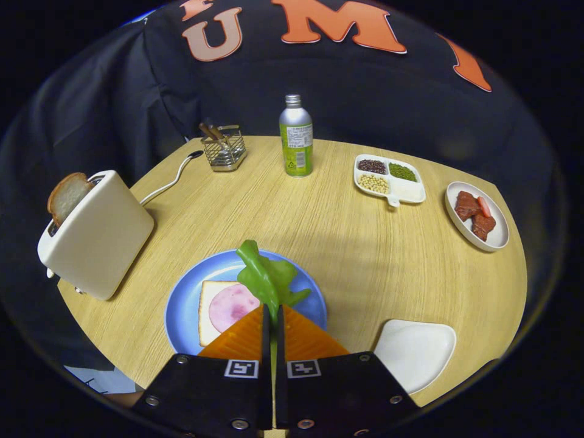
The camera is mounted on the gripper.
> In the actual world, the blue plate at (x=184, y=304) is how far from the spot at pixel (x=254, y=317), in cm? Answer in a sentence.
The blue plate at (x=184, y=304) and the spot at pixel (x=254, y=317) sit about 17.5 cm from each other.
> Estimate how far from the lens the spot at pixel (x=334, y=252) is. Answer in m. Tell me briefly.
The spot at pixel (x=334, y=252) sits 0.293 m from the camera.
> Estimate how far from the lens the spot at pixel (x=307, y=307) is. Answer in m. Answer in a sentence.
Relative to the camera, the spot at pixel (x=307, y=307) sits at a depth of 0.219 m.
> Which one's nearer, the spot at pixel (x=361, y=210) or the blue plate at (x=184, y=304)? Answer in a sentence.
Looking at the spot at pixel (x=361, y=210) and the blue plate at (x=184, y=304), the camera sits closer to the blue plate at (x=184, y=304).
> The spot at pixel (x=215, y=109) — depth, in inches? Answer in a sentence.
The distance between the lens and the spot at pixel (x=215, y=109) is 29.7 in.
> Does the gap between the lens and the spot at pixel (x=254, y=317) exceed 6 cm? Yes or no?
Yes.
